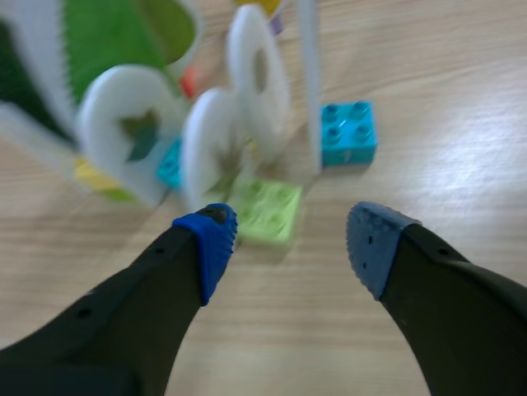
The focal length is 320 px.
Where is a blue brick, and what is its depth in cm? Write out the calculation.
Pixel: (350, 133)
Edge pixels: (345, 103), (350, 164)
Size in the image = sqrt((350 - 345)**2 + (164 - 103)**2) = 61 px
Physical size ~ 3.6 cm
Distance from the camera = focal length * physical size / size in the image = 320 * 3.6 / 61 = 18.9 cm
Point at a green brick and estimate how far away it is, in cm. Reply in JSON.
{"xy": [263, 213], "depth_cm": 17.2}
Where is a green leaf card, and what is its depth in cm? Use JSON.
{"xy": [124, 42], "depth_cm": 15.3}
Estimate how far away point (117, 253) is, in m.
0.208
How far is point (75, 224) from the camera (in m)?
0.225
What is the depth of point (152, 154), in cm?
18.6
